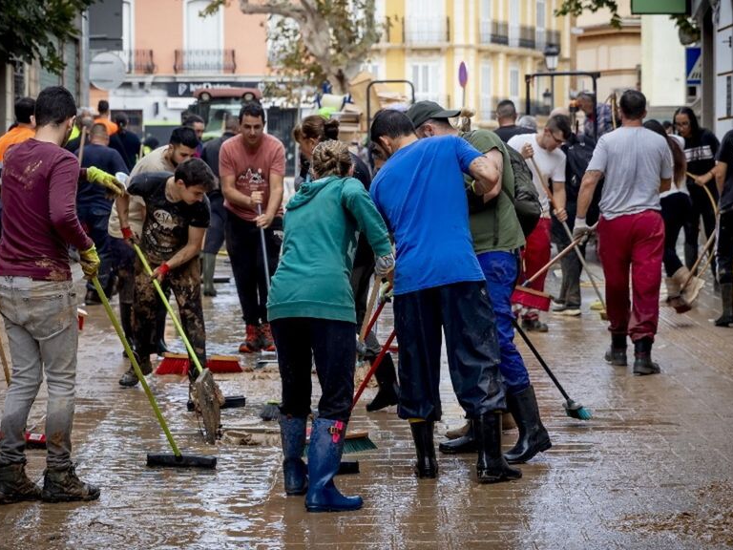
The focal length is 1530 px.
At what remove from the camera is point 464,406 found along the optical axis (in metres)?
7.32

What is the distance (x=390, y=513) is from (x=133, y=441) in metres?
2.22

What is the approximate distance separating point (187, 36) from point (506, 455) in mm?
57458

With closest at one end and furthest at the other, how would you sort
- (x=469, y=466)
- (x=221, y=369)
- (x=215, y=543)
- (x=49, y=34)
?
1. (x=215, y=543)
2. (x=469, y=466)
3. (x=221, y=369)
4. (x=49, y=34)

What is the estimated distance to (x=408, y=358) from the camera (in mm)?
7336

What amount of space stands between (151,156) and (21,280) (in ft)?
16.7

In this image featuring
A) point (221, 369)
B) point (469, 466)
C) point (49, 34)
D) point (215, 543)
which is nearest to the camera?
point (215, 543)

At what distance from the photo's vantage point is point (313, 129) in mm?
10330

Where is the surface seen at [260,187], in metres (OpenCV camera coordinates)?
(-0.81, -0.67, 11.69)

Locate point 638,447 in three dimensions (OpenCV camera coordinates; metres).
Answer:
(1.44, 0.91, 8.11)

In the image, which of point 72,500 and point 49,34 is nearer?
point 72,500

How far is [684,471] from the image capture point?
749 centimetres

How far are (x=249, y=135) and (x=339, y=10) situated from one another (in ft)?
104

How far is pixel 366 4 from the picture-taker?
4348 centimetres

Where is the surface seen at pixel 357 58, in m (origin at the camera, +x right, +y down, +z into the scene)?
(-0.26, -6.10, 43.16)

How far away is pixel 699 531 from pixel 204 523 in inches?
81.8

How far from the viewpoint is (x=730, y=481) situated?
7.25 m

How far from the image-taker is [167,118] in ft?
194

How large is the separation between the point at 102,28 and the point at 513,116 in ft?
35.8

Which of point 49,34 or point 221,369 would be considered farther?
point 49,34

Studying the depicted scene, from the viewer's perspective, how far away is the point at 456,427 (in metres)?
8.88

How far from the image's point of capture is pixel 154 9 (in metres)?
63.8

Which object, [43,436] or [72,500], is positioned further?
[43,436]
